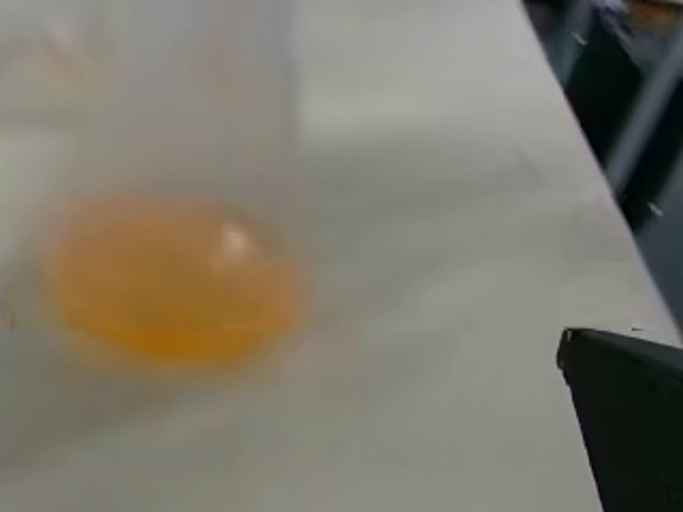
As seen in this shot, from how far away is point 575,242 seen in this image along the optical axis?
0.382 meters

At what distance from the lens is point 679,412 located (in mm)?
82

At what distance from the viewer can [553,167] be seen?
44.4 centimetres

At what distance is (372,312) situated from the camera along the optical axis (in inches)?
11.75

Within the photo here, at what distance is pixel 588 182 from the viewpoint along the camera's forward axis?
437 mm

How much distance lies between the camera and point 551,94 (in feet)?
1.751
